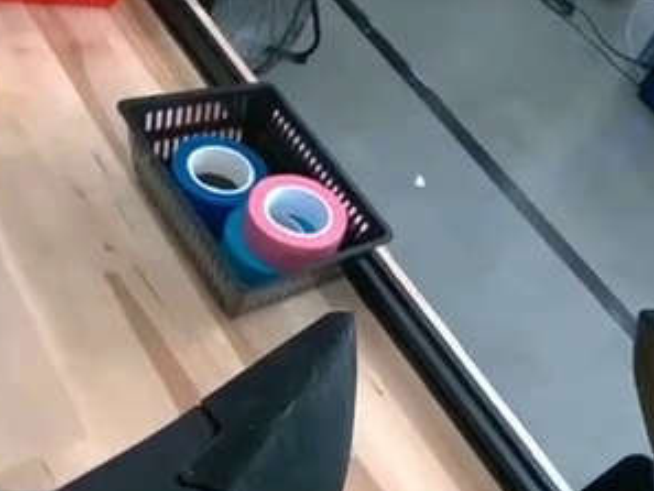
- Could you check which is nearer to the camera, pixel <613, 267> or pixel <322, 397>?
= pixel <322, 397>
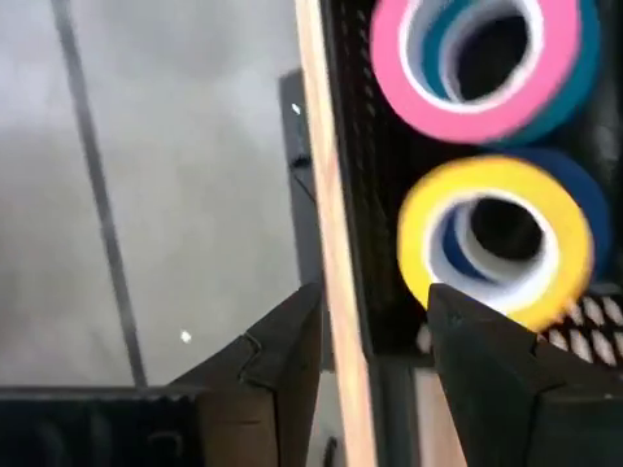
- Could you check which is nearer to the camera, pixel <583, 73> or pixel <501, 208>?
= pixel <583, 73>
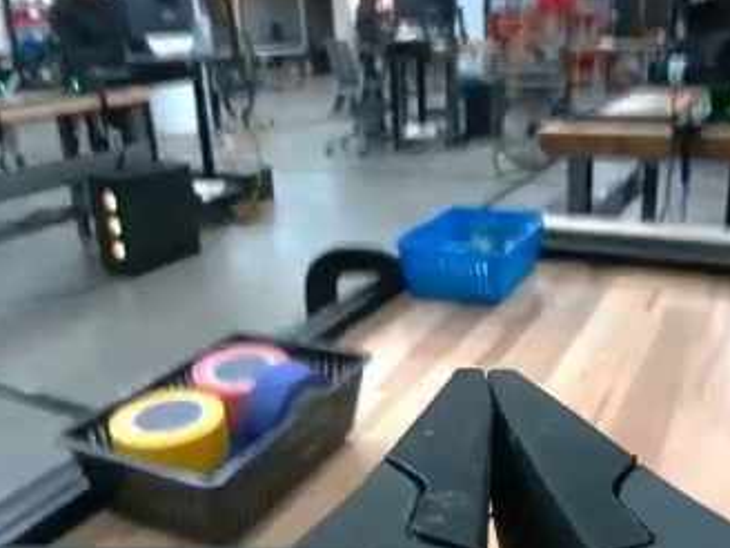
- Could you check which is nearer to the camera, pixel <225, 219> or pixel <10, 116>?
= pixel <10, 116>
